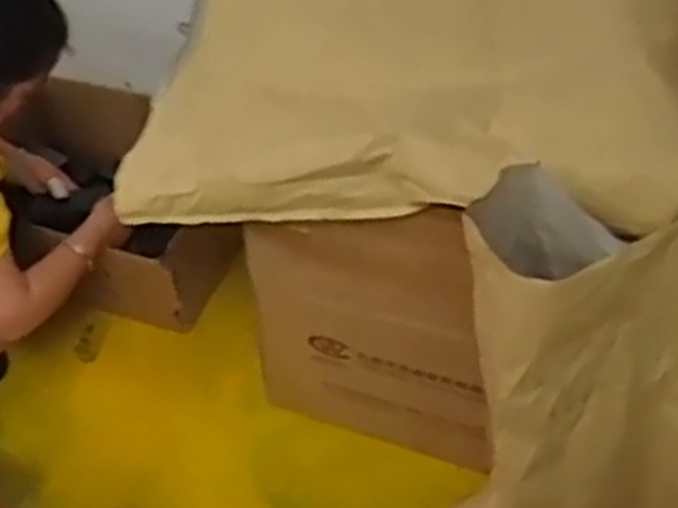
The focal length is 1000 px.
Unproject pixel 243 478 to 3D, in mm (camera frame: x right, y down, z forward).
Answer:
(-149, 350, 1525)

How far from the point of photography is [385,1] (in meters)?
1.22

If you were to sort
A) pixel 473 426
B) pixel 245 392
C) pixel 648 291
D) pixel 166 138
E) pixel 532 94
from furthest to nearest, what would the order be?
pixel 245 392, pixel 473 426, pixel 166 138, pixel 532 94, pixel 648 291

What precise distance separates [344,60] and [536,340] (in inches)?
18.76

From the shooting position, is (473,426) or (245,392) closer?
(473,426)

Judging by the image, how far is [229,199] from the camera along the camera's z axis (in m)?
1.20

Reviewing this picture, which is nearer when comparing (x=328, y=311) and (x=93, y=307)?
(x=328, y=311)

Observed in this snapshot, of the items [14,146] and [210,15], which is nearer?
[210,15]

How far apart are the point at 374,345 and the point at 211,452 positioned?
1.279ft

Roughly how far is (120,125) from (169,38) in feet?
0.99

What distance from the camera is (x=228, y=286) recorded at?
169.1cm

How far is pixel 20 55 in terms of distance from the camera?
136.4 cm

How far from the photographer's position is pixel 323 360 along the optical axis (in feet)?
4.66

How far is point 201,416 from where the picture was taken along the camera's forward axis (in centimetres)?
161.9

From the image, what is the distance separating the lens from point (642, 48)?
1044 millimetres

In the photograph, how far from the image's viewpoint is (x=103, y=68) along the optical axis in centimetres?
182.0

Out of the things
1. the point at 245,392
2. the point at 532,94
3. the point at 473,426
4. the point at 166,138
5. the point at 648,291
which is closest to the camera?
the point at 648,291

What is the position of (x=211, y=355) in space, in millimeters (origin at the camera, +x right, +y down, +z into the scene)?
(-217, 173, 1675)

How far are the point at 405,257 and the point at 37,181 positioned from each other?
29.68 inches

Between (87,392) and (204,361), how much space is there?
20.4 cm

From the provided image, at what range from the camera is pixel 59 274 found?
4.678 feet

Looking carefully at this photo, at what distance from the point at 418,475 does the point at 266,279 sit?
401 mm

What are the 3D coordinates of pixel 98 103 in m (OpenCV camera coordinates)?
(-0.450, -0.280, 1.860)
